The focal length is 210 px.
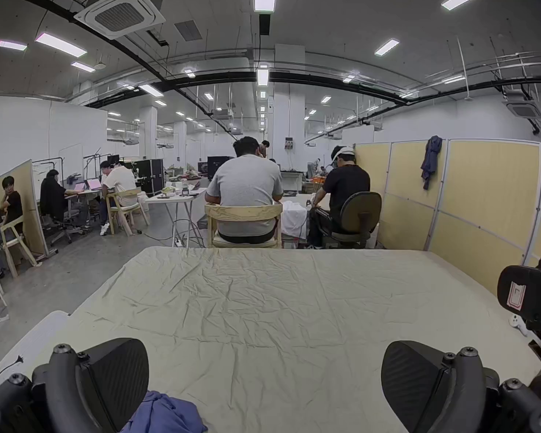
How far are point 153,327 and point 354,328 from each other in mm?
674

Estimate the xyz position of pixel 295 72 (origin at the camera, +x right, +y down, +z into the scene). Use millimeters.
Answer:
(808, -4574, 5631)

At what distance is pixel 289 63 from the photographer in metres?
5.486

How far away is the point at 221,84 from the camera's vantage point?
21.905 feet

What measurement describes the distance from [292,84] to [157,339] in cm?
734.4

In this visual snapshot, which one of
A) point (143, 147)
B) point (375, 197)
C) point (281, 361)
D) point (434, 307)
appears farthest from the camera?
point (143, 147)

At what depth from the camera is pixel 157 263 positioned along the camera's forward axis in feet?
3.201

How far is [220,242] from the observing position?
4.722ft

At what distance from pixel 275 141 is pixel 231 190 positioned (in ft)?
18.303

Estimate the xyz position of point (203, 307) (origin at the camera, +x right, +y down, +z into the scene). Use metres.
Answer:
(-0.242, 0.326, 0.681)

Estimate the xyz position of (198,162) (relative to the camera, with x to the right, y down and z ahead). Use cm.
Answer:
(-281.5, -215.7, 774.2)

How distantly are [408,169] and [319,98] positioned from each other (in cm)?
657.7

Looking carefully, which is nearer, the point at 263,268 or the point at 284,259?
the point at 263,268

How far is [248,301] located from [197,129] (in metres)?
8.362

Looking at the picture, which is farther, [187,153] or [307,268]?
[187,153]

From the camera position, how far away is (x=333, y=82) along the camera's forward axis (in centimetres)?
542.1

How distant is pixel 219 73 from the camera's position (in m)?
5.334

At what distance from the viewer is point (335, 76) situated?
18.797 ft

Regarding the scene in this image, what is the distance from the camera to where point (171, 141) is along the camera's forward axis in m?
7.497

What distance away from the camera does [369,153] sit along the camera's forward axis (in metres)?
2.847

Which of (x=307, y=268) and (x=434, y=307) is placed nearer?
(x=434, y=307)

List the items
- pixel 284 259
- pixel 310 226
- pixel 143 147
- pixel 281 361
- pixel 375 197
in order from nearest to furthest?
1. pixel 281 361
2. pixel 284 259
3. pixel 375 197
4. pixel 310 226
5. pixel 143 147

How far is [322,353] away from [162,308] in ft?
1.885
